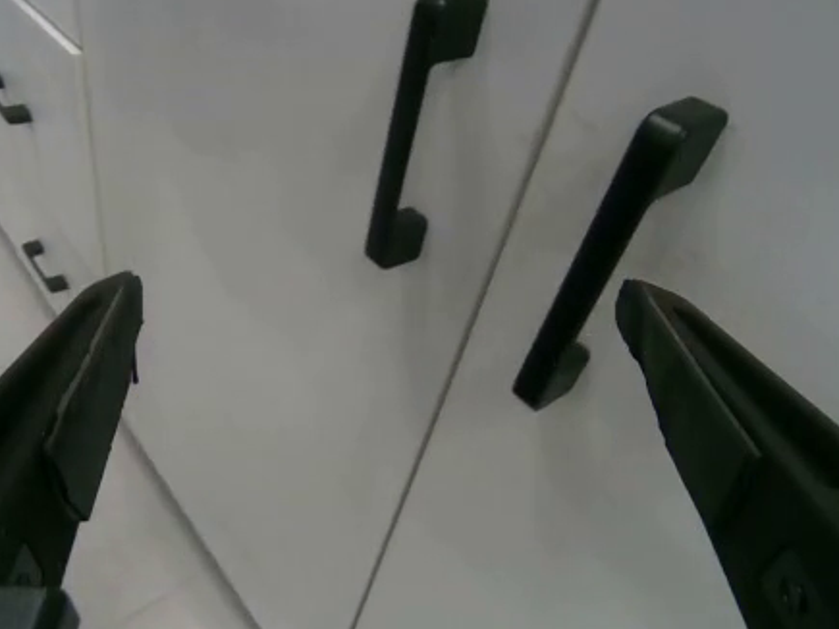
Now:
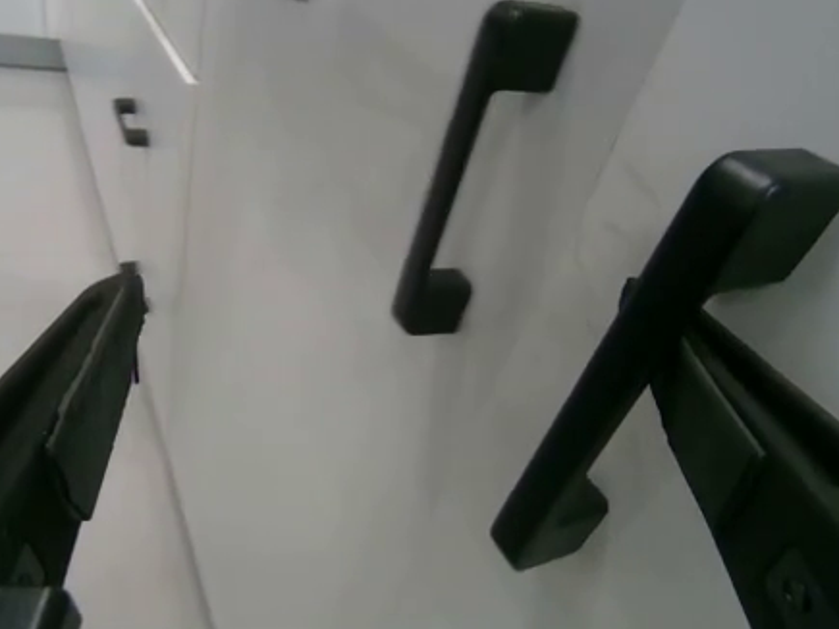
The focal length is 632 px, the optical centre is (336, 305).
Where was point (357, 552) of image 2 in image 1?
[360, 454]
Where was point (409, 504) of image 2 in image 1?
[403, 404]
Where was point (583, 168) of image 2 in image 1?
[511, 117]
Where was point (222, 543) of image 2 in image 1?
[214, 481]
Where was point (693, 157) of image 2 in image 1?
[598, 104]
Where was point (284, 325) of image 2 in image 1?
[242, 277]
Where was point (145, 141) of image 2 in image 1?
[27, 117]
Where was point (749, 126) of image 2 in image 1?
[635, 80]
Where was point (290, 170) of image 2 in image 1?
[218, 134]
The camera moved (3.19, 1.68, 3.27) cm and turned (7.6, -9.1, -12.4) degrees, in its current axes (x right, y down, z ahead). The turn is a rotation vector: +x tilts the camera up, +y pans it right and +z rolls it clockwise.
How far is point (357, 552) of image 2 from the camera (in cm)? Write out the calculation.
Same point in image 1: (360, 454)
Lens distortion: small
With the camera's turn undone = (360, 454) rotated by (-7.6, 9.1, 12.4) degrees = (420, 561)
Parallax in x = 420 − 357 = 63 px
Pixels from centre = 420 − 336 = 84 px
Depth = (focal length × move right − pixels from centre × move ahead) / parallax = (632 × 3.19 − 84 × 3.27) / 63 = (2016.08 − 274.68) / 63 = 1741.4 / 63 = 27.6 cm
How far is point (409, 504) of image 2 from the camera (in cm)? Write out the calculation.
Same point in image 1: (403, 404)
Lens distortion: small
With the camera's turn undone = (403, 404) rotated by (-7.6, 9.1, 12.4) degrees = (476, 520)
Parallax in x = 476 − 409 = 67 px
Pixels from centre = 476 − 336 = 140 px
Depth = (focal length × move right − pixels from centre × move ahead) / parallax = (632 × 3.19 − 140 × 3.27) / 67 = (2016.08 − 457.8) / 67 = 1558.28 / 67 = 23.3 cm
